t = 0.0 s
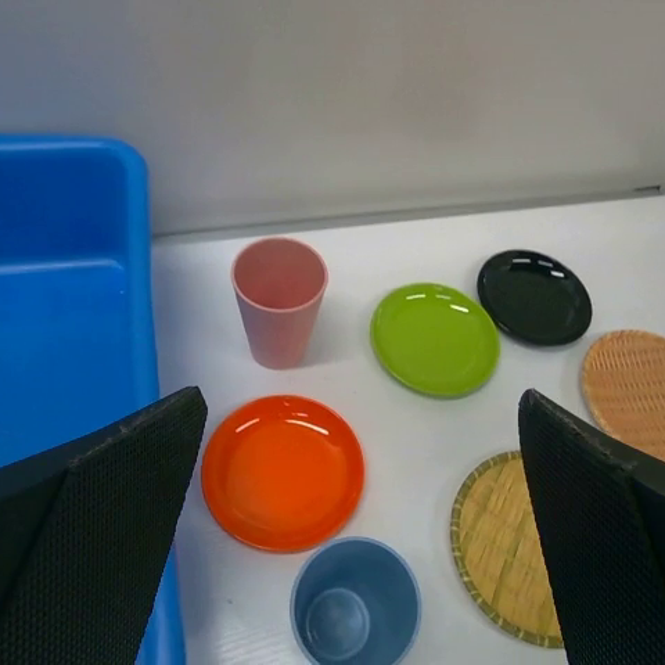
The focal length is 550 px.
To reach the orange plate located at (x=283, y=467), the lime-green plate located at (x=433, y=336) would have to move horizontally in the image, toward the left.
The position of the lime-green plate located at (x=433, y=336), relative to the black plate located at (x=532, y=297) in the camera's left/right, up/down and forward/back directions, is 13.3 centimetres to the left, 5.0 centimetres down and 6.0 centimetres back.
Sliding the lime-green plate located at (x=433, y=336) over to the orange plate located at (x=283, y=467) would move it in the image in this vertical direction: down.
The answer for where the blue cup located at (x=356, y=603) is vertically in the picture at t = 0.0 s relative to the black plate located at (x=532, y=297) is down.
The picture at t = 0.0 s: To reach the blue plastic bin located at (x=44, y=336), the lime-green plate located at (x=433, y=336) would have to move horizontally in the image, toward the left.
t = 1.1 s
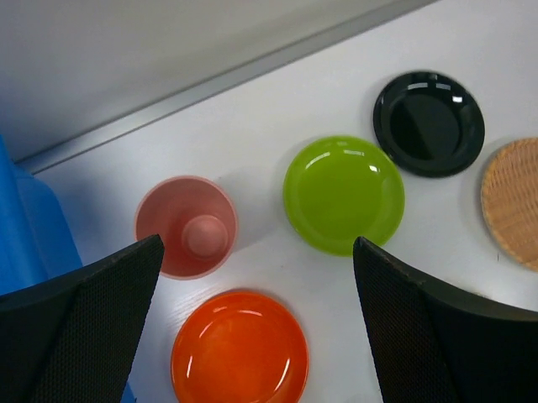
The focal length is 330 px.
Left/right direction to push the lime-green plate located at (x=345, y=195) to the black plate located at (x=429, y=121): right.
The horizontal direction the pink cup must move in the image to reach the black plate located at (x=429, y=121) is right.
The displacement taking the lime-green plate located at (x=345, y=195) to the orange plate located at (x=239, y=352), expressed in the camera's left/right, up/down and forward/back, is 12.8 centimetres to the left, 17.8 centimetres down and 4.2 centimetres back.
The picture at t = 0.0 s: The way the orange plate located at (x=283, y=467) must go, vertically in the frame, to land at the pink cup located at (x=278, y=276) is up.
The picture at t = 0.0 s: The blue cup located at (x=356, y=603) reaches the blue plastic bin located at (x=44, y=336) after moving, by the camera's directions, 32.4 centimetres to the left, 22.4 centimetres up and 9.9 centimetres forward.
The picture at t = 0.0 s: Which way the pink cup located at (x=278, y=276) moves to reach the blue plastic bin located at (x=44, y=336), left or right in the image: left.
